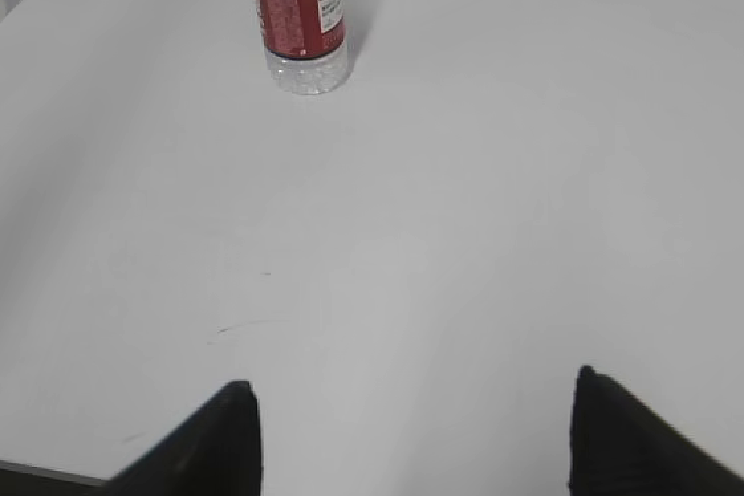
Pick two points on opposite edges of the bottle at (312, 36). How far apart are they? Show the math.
Physical span ≈ 6.0 cm
Edge pixels: (265, 42), (345, 33)
Apparent span = √((345 − 265)² + (42 − 33)²) = 81 px
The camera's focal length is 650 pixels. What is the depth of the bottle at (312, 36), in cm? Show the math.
Distance from the camera = focal length × physical span ÷ apparent span = 650 × 6.0 ÷ 81 = 48.1 cm
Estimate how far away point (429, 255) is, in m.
0.422
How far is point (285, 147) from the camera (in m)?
0.477
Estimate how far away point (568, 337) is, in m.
0.388
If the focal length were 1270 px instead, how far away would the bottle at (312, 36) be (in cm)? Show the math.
Distance from the camera = focal length × physical span ÷ apparent span = 1270 × 6.0 ÷ 81 = 94.1 cm
